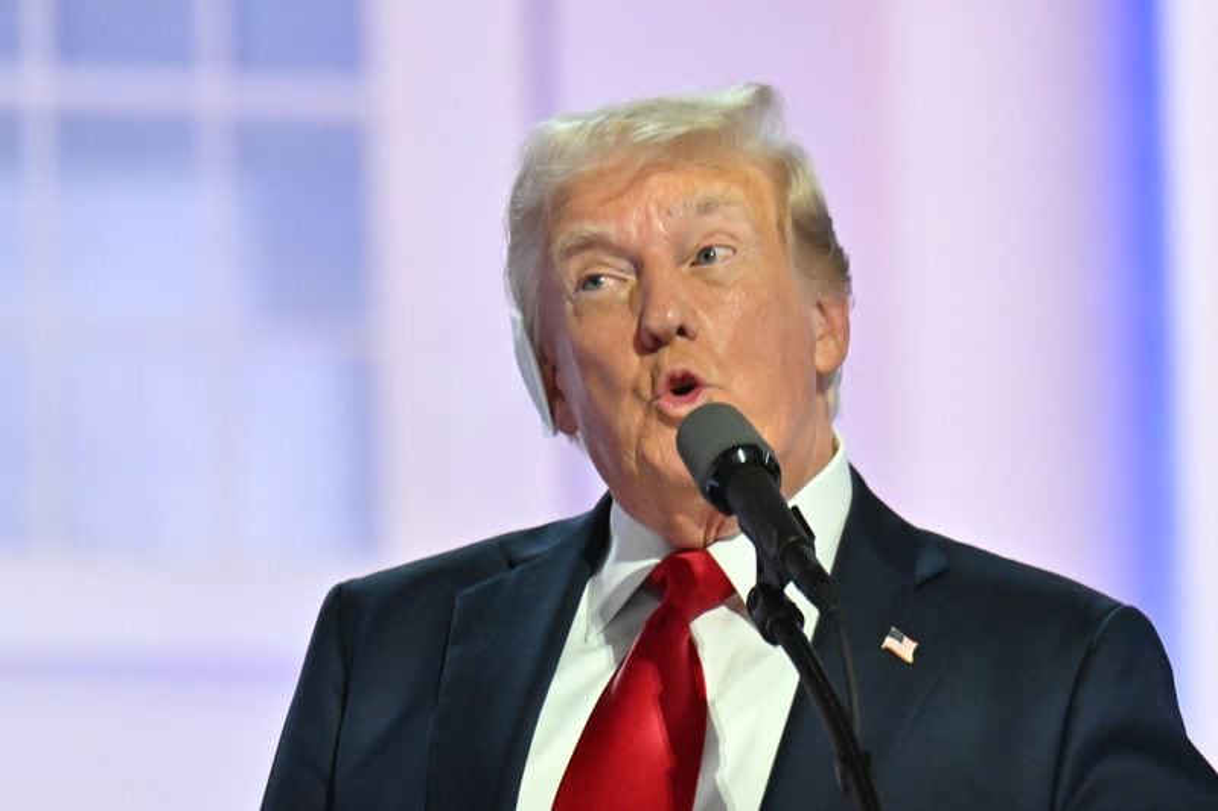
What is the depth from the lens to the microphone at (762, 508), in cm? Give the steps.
Edges: (695, 409), (828, 609)
Real span across the view ~ 11.6 cm
Apparent span = sqrt((828 - 695)**2 + (609 - 409)**2) = 240 px
Focal length ~ 13290 px
Depth = focal length * real span / apparent span = 13290 * 11.6 / 240 = 642.4 cm
